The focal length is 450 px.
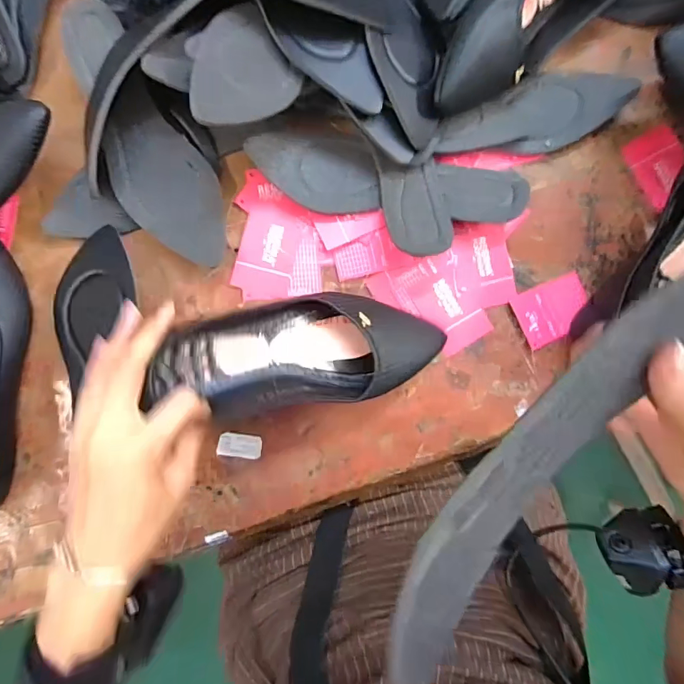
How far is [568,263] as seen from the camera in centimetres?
43.4

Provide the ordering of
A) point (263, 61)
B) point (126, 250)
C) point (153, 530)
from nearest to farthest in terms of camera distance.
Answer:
point (153, 530) → point (263, 61) → point (126, 250)

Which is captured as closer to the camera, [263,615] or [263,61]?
[263,61]

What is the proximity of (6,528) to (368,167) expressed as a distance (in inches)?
18.16

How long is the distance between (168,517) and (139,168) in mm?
298

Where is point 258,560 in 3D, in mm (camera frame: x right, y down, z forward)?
(-89, 224, 484)

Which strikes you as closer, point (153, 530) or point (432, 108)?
point (153, 530)

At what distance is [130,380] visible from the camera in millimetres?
274

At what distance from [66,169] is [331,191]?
0.860 ft

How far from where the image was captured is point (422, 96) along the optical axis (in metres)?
0.372

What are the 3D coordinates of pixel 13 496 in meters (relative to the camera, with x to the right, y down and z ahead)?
(-0.296, 0.136, 0.405)

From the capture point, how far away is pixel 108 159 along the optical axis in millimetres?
386

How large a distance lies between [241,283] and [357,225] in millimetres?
121

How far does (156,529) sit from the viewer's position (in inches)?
11.16

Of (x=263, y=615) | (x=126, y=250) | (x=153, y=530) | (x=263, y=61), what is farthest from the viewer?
(x=263, y=615)

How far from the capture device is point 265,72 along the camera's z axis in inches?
13.54

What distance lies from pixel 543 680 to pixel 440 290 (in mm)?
309

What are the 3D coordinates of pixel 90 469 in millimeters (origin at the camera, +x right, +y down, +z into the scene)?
(-148, 73, 264)

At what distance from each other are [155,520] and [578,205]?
1.486 ft

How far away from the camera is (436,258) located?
42.1cm

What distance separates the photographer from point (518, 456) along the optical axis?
7.78 inches

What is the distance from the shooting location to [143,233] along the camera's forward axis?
1.306 ft

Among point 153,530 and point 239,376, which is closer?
point 153,530
